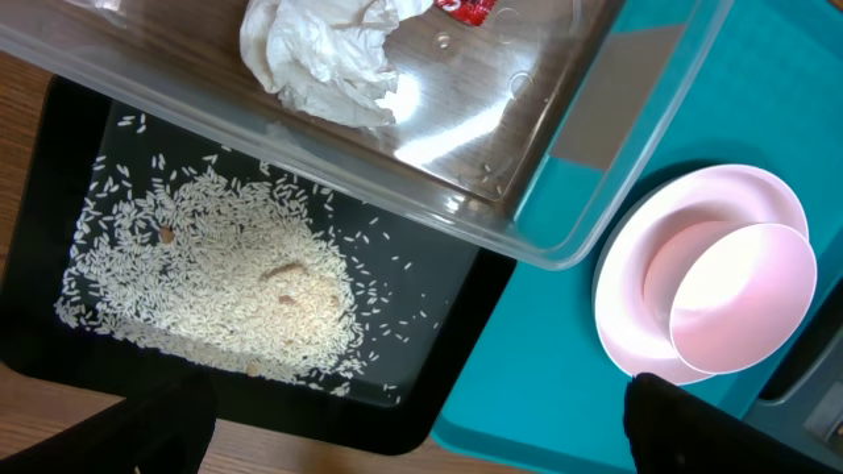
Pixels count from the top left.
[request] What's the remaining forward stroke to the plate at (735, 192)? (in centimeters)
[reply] 23.9cm.
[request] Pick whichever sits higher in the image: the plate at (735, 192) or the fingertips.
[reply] The plate at (735, 192).
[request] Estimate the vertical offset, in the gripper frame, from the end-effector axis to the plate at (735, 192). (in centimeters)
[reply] 4.0cm down.
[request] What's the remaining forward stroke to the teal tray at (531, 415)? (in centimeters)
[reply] 19.5cm.
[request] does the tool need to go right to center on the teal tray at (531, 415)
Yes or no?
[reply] Yes.
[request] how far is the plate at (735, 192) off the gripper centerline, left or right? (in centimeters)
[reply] 24.1cm right.
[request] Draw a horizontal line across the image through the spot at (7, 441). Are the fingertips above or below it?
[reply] Above.
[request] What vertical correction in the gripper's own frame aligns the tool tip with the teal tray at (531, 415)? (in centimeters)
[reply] 22.9cm down.
